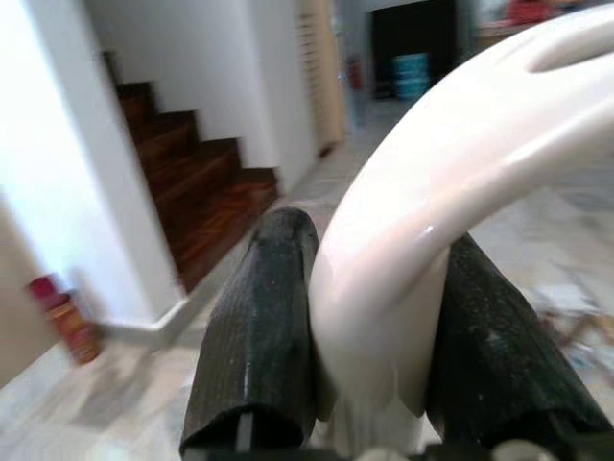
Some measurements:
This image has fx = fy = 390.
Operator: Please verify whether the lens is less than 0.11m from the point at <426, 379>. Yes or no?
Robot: yes
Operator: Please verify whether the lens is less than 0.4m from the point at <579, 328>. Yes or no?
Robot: no
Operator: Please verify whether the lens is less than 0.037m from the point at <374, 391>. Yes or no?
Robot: no
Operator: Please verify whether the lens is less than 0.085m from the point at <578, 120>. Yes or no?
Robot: yes
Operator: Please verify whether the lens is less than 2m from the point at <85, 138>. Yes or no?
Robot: yes
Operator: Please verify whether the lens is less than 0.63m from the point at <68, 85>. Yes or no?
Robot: no
